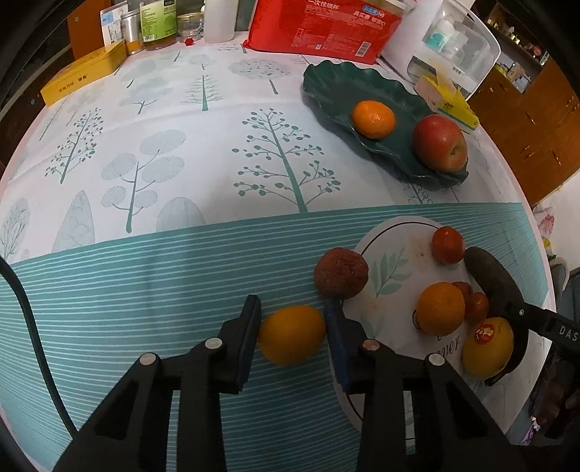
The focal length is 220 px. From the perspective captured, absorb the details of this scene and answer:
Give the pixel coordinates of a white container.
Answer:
(454, 43)

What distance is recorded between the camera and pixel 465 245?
0.624 ft

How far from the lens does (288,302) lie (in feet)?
0.44

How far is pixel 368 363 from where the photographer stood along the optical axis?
0.225 feet

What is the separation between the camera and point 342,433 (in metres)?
0.11

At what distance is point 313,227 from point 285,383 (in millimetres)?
106

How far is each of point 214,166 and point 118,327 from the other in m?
0.14

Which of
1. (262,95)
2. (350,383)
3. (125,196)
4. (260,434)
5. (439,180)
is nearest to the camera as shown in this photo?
(350,383)

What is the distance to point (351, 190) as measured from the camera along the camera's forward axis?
17.8cm

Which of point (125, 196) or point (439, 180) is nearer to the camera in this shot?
point (125, 196)

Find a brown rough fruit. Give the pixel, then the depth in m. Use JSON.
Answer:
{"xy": [340, 278], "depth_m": 0.121}

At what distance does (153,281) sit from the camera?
12.1 cm

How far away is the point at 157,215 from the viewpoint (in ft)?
0.45

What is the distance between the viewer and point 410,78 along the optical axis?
1.141ft

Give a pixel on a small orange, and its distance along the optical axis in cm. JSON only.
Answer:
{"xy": [291, 333], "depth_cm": 9.8}

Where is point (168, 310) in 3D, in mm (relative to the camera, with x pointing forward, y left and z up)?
(117, 73, -39)

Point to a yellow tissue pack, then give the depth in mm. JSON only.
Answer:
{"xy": [450, 103], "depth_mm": 273}

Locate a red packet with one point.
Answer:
(322,25)

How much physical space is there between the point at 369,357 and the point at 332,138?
19.7 cm

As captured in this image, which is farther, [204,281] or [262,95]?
[262,95]

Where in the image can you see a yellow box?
[83, 78]

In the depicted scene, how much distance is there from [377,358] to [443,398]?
1.14 inches

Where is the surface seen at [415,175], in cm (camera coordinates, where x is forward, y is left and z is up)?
(17.2, -11.6, 6.4)
